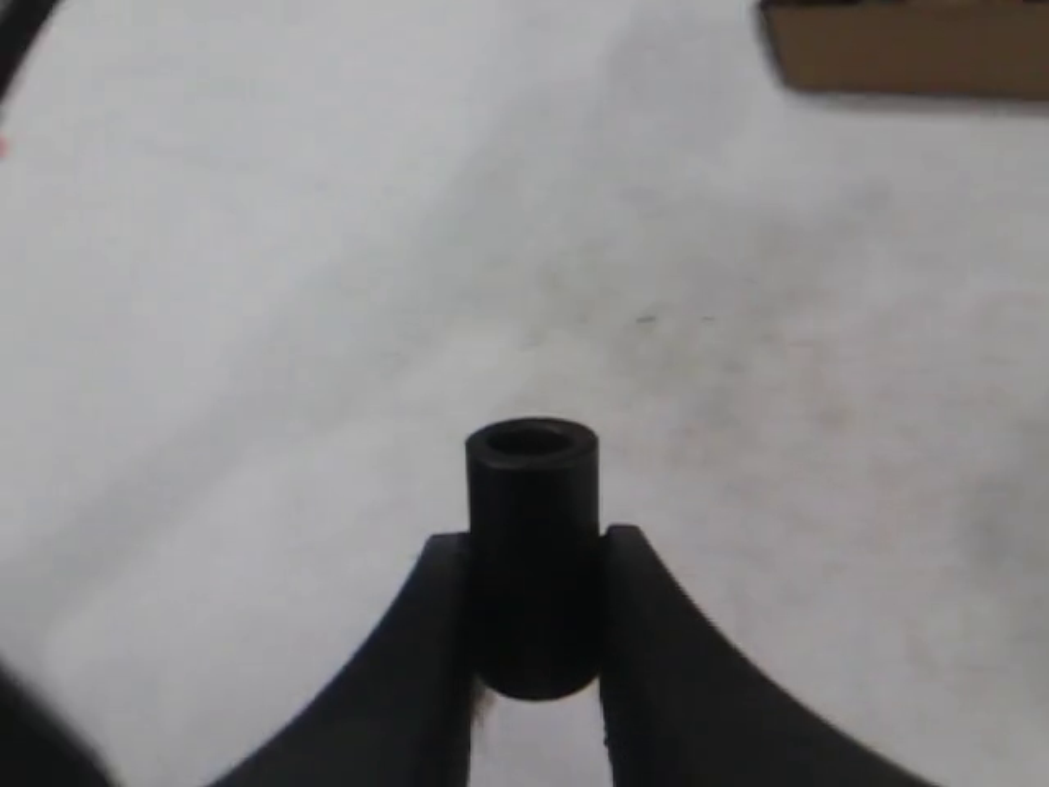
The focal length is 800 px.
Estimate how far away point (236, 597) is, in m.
0.381
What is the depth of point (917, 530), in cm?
27.4
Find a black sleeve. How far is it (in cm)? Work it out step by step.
Position in the image: (528, 476)
Edge pixels: (532, 418), (532, 699)
Apparent size = 699 - 418 = 281 px
Physical size ≈ 3.9 cm
Depth = focal length × physical size / apparent size = 800 × 3.9 / 281 = 11.1 cm
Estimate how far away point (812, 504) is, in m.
0.296
